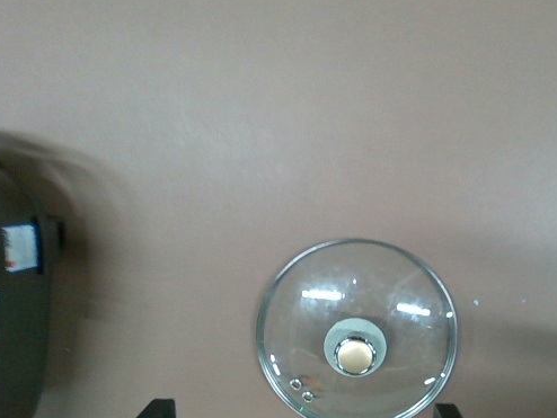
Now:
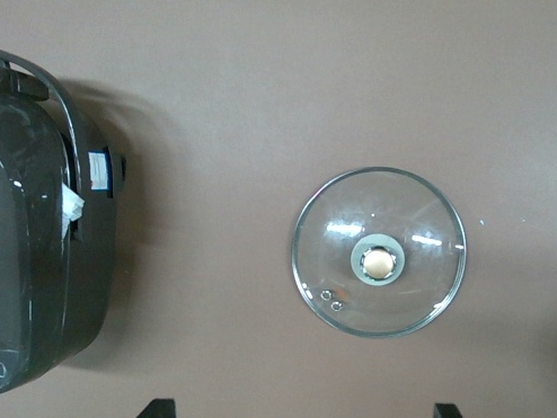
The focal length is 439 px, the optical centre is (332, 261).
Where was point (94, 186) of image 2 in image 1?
[15, 267]
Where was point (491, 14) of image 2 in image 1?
[487, 68]
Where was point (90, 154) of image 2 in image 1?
[10, 230]
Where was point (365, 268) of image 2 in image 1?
[341, 361]
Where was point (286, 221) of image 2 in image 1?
[252, 297]
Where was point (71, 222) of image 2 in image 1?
out of view
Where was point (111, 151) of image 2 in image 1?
[42, 220]
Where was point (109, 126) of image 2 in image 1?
[47, 185]
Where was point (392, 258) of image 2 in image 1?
[372, 349]
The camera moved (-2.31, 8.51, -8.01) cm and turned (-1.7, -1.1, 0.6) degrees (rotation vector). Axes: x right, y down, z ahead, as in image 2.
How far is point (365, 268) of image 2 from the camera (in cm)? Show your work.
Match in image 1: (341, 361)
Lens distortion: small
Corrected for the turn = (341, 361) rotated by (1.7, 1.1, -0.6) degrees = (350, 347)
Disparity in y = 347 - 268 = 79 px
Pixels from centre = 347 - 261 = 86 px
Depth = (focal length * move down - pixels from centre * move ahead) / disparity = (439 * 8.51 - 86 * (-8.01)) / 79 = (3735.89 - (-688.86)) / 79 = 4424.75 / 79 = 56.0 cm
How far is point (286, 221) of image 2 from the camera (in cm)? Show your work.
Match in image 1: (252, 297)
Lens distortion: small
Corrected for the turn = (252, 297) rotated by (1.7, 1.1, -0.6) degrees = (261, 285)
Disparity in y = 285 - 221 = 64 px
Pixels from centre = 285 - 261 = 24 px
Depth = (focal length * move down - pixels from centre * move ahead) / disparity = (439 * 8.51 - 24 * (-8.01)) / 64 = (3735.89 - (-192.24)) / 64 = 3928.13 / 64 = 61.4 cm
